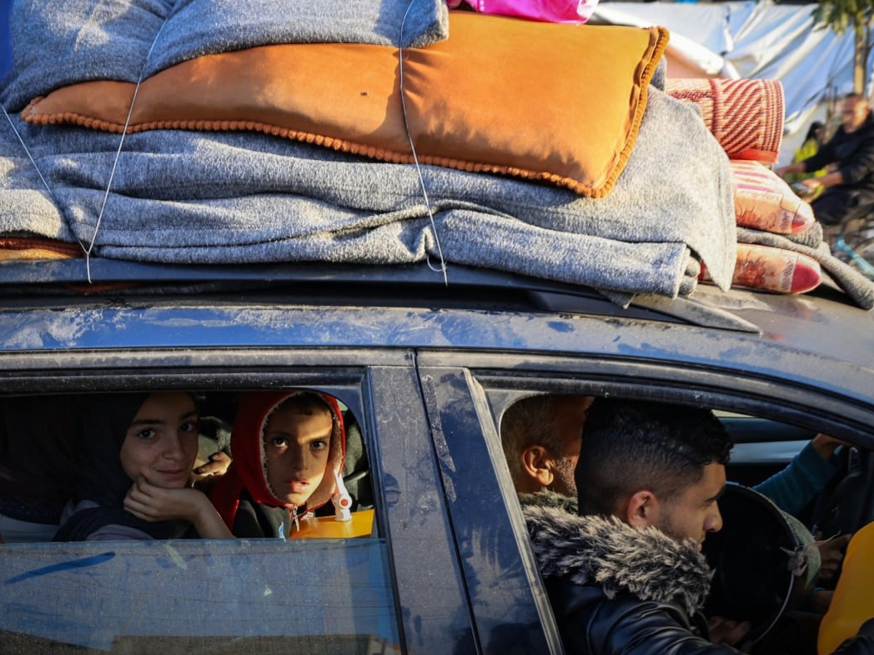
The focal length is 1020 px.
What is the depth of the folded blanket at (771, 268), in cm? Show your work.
Endpoints: (734, 265), (821, 279)
Physical span ≈ 17.6 cm
Span in pixels = sqrt((821 - 734)^2 + (279 - 265)^2) = 88 px
Distance = focal length * physical span / span in pixels = 1020 * 17.6 / 88 = 204.0 cm
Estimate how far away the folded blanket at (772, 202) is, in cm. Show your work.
Endpoints: (734, 213), (813, 213)
Physical span ≈ 16.3 cm
Span in pixels = 813 - 734 = 79 px
Distance = focal length * physical span / span in pixels = 1020 * 16.3 / 79 = 210.5 cm
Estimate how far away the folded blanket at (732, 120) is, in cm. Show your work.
Endpoints: (666, 93), (784, 93)
Physical span ≈ 26.1 cm
Span in pixels = 784 - 666 = 118 px
Distance = focal length * physical span / span in pixels = 1020 * 26.1 / 118 = 225.6 cm
